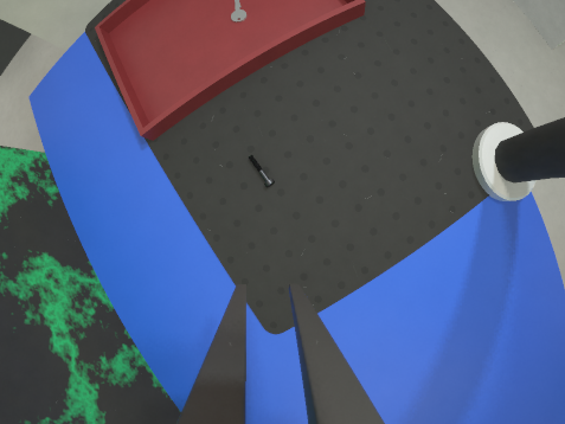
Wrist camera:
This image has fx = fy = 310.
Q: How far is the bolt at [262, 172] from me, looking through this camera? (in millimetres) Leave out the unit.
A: 334
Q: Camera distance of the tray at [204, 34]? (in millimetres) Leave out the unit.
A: 351
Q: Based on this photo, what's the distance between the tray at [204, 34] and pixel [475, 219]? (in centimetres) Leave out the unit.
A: 40.6
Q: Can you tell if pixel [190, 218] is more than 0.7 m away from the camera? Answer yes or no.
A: no
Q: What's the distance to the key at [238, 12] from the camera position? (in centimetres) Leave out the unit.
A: 34.1
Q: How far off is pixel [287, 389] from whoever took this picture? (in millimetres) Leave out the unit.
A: 339
